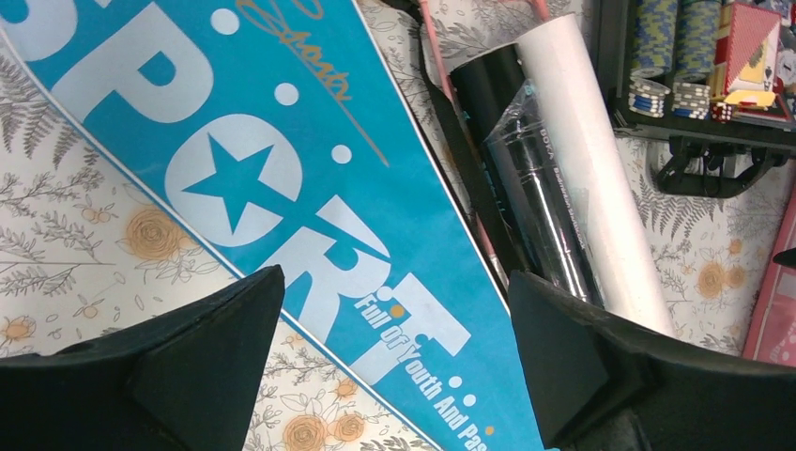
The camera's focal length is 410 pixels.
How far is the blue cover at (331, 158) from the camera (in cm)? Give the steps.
Physical size ≈ 20.0 cm
Edge pixels: (231, 269), (395, 88)
Size in the image = √((395 - 231)² + (269 - 88)²) = 244 px
Distance from the camera = focal length × physical size / size in the image = 410 × 20.0 / 244 = 33.6 cm
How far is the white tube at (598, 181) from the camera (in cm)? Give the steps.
Physical size ≈ 5.2 cm
Edge pixels: (570, 192), (624, 173)
Size in the image = √((624 - 570)² + (192 - 173)²) = 57 px
Distance from the camera = focal length × physical size / size in the image = 410 × 5.2 / 57 = 37.4 cm
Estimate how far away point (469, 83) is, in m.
0.341
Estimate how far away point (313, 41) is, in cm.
31.9
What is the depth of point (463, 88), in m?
0.348
